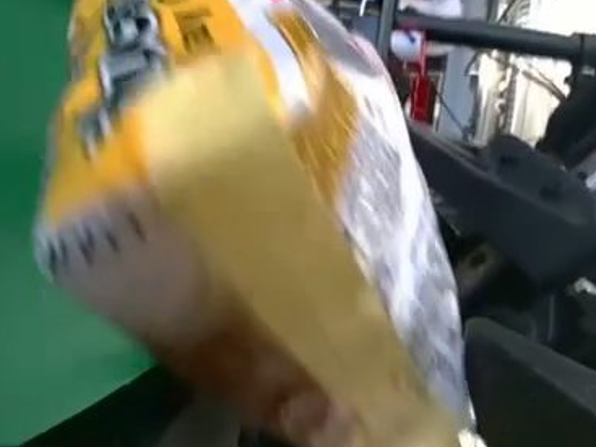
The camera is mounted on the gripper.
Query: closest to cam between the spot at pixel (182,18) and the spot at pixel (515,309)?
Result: spot at pixel (182,18)
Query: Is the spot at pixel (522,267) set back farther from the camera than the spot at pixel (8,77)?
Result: no
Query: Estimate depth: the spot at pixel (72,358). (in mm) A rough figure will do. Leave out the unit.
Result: 308
